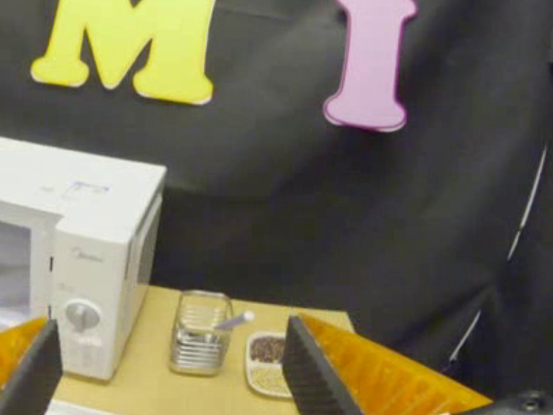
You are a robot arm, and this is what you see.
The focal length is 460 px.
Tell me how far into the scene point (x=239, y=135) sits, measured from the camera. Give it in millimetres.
876 mm
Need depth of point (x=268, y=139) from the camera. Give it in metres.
0.883 m
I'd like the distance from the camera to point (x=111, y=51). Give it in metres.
0.786 m
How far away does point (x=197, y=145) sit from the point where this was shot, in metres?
0.875 m
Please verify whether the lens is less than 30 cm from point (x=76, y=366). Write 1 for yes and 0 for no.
0
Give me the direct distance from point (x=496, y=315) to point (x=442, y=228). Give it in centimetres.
29.1 cm
